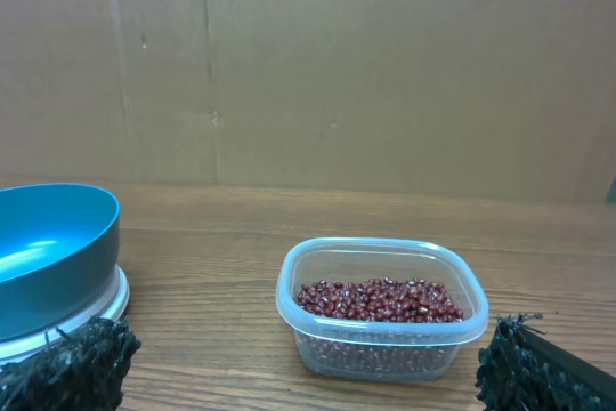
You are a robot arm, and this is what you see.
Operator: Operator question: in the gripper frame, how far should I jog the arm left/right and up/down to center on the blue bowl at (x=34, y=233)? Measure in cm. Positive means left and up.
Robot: 27.9, -10.8
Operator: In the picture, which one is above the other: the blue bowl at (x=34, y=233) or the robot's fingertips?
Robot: the blue bowl at (x=34, y=233)
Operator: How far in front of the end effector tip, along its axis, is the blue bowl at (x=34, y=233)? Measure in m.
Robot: 0.247
